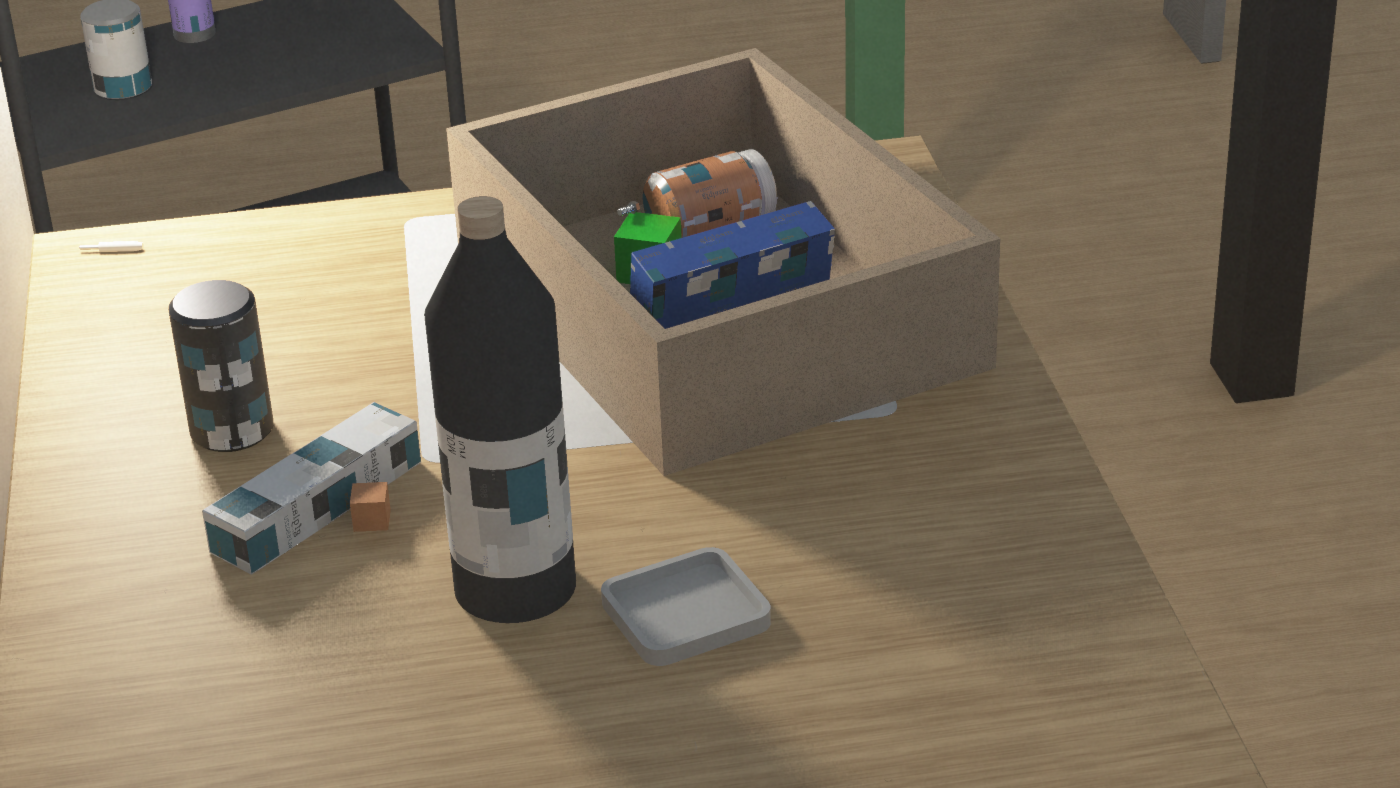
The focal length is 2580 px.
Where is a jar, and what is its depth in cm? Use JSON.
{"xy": [712, 191], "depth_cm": 222.1}
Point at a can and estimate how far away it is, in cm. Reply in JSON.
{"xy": [221, 365], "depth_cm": 197.0}
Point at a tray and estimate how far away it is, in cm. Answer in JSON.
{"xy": [685, 606], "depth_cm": 182.9}
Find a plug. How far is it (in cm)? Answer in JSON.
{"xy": [114, 246], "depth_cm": 228.4}
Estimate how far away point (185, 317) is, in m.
1.96
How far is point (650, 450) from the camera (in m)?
1.98
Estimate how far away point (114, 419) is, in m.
2.06
